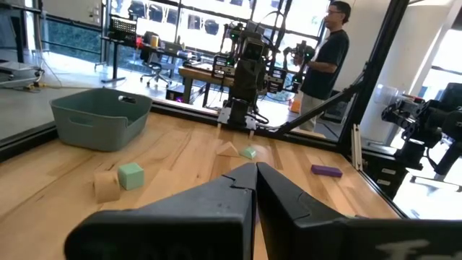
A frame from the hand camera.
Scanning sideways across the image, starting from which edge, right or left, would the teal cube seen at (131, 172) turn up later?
Right

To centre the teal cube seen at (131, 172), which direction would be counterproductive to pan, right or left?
Right

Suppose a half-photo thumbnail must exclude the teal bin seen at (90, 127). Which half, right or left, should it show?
Right

